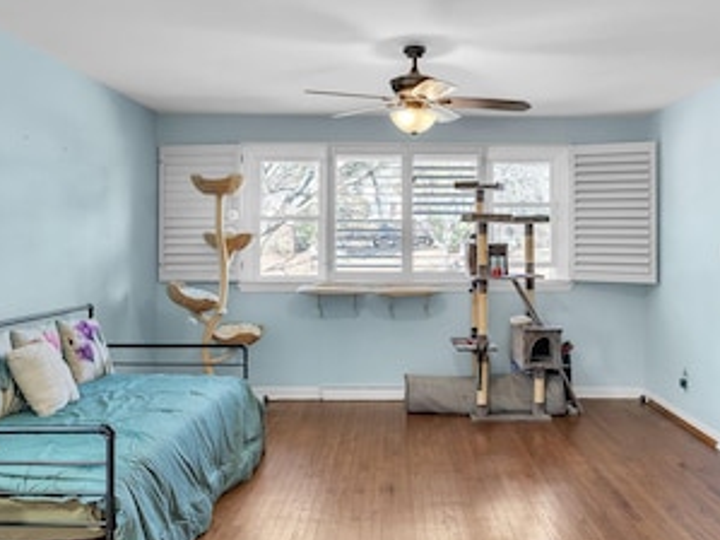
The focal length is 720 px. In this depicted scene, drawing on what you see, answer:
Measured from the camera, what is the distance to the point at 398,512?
3821mm

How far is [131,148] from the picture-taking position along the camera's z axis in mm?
5812

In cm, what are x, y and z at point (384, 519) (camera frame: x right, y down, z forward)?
(13, 126, 373)

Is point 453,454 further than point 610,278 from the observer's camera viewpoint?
No

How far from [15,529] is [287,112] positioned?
4.06 m

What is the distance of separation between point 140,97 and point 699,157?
4.27 metres

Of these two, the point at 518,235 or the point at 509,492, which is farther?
the point at 518,235

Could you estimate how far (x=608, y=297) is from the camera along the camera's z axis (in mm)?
6306

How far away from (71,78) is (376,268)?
9.43ft

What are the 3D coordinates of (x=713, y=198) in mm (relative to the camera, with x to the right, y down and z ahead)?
(2503, -504, 4900)

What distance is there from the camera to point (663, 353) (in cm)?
586

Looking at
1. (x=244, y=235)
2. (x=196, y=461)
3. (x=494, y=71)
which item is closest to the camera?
(x=196, y=461)

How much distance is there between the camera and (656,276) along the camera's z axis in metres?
5.93

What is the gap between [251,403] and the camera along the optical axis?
4.71m

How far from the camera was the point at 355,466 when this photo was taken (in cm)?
460

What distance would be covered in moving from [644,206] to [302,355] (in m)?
3.21

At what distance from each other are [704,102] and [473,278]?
2214mm

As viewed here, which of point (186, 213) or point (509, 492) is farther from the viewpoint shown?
point (186, 213)

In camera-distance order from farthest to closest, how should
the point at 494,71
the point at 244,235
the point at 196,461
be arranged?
the point at 244,235 → the point at 494,71 → the point at 196,461

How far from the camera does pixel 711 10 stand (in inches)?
130

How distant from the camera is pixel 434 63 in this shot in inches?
173

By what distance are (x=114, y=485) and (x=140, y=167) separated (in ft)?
12.1

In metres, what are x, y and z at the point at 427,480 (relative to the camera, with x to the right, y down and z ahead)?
(0.41, 1.23, 4.30)
